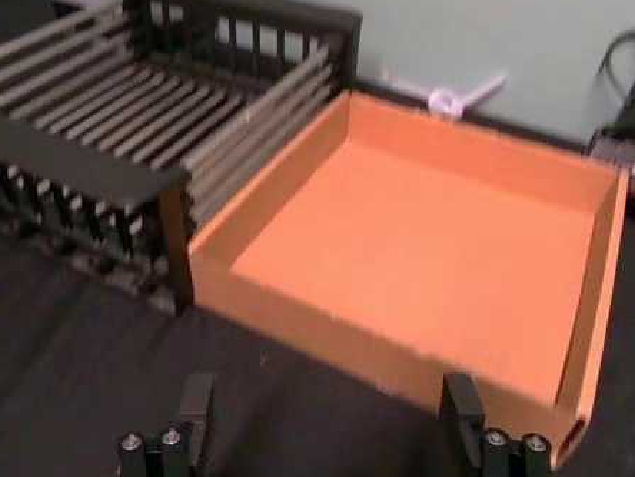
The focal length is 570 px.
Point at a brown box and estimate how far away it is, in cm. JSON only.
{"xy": [409, 248], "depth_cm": 35.2}
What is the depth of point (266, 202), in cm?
35.2
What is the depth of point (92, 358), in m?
0.28
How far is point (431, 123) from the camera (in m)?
0.40
